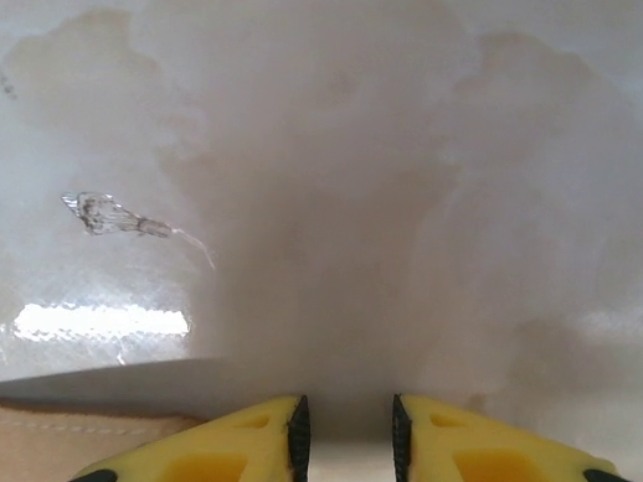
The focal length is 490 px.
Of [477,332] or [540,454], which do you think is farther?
[477,332]

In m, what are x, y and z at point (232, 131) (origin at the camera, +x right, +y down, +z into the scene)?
(-0.014, -0.017, 0.076)

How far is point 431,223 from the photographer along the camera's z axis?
0.264ft

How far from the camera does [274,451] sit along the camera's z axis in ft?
0.231

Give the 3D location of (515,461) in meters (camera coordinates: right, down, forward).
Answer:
(0.028, 0.032, 0.068)

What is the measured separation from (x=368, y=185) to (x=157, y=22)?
39mm

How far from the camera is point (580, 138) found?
2.98 inches

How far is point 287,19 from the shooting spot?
70 millimetres

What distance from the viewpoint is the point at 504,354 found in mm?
88

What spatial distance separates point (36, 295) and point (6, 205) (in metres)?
0.016

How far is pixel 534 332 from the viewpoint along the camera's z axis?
0.087 m

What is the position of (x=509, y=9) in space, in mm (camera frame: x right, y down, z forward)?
(28, -34, 70)

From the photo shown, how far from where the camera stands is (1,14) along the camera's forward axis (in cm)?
7.1

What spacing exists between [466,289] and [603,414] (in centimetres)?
4.1

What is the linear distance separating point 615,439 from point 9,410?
11.7cm

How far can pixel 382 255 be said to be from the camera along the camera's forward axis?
0.270 ft

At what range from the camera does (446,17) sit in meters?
0.070

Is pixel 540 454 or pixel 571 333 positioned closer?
pixel 540 454

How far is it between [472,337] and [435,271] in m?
0.015

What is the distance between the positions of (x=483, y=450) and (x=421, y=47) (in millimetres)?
60
